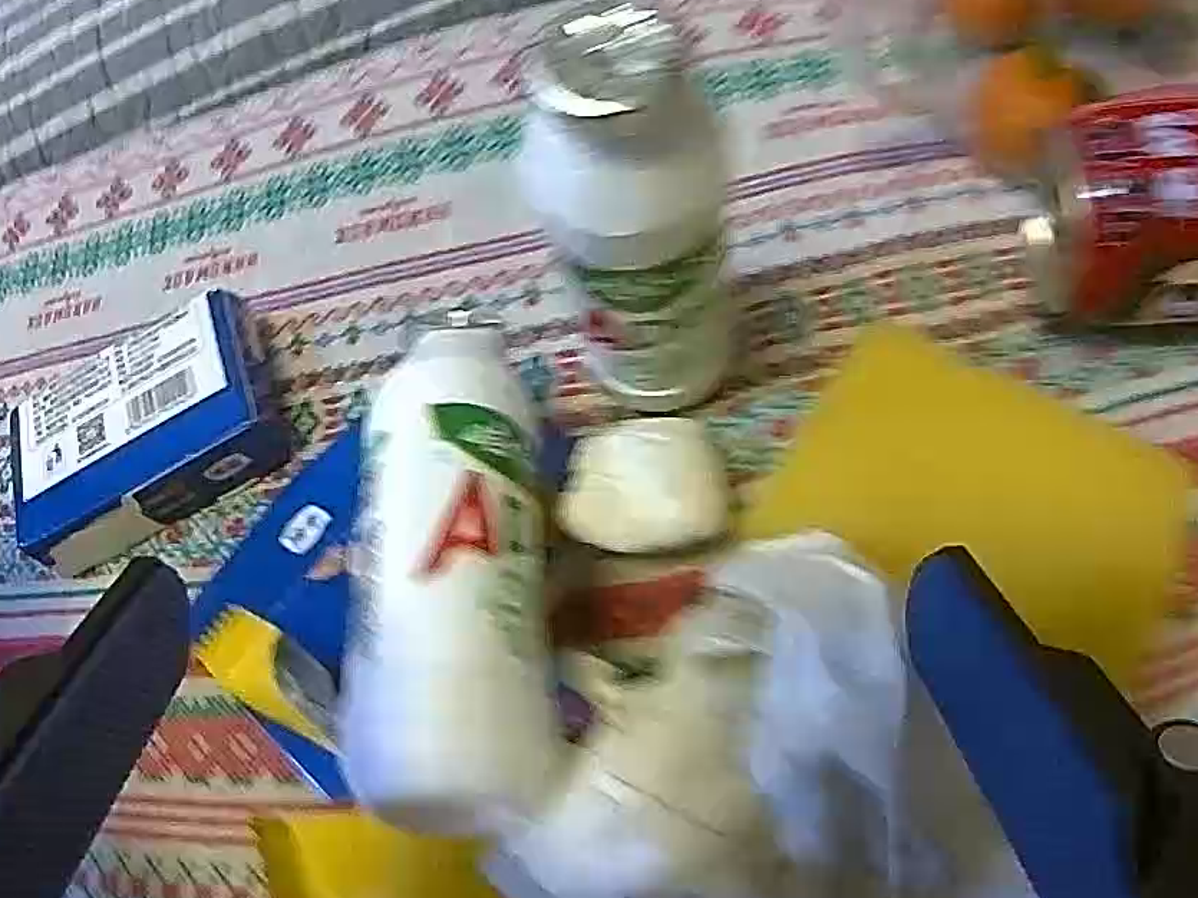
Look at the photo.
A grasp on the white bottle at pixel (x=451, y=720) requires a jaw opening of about 34 mm.
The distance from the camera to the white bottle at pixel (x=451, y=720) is 133 mm.
